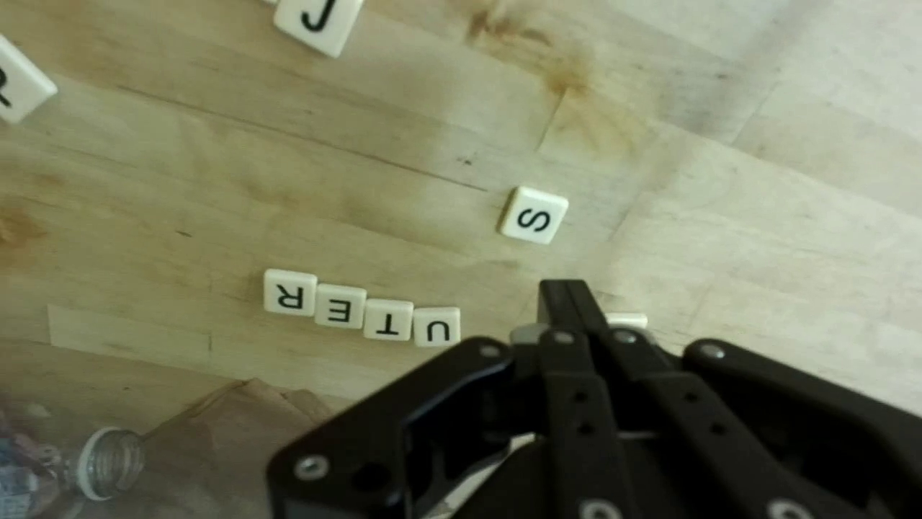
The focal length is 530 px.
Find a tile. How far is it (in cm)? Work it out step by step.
Pixel: (536, 211)
Edge pixels: (508, 208), (560, 224)
Apparent size = √((560 − 508)² + (224 − 208)²) = 54 px
Physical size ≈ 2.0 cm
Distance = focal length × physical size ÷ apparent size = 530 × 2.0 ÷ 54 = 19.6 cm
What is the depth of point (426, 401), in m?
0.102
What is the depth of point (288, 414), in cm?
24.4
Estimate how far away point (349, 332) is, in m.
0.218
